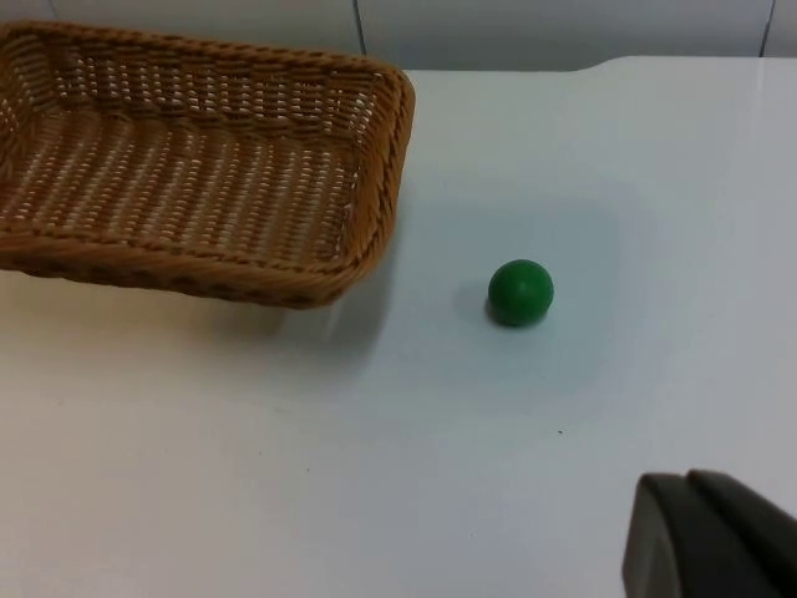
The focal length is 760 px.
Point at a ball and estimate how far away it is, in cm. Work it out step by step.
Location: (521, 292)
Opposite edges: (520, 259), (520, 328)
Apparent size = 328 − 259 = 69 px
Real size ≈ 4.6 cm
Depth = focal length × real size / apparent size = 760 × 4.6 / 69 = 50.7 cm
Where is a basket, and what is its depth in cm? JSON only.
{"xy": [188, 269], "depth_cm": 43.6}
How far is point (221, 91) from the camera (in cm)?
58.5
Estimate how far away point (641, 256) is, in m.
0.55
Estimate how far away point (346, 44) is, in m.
0.84
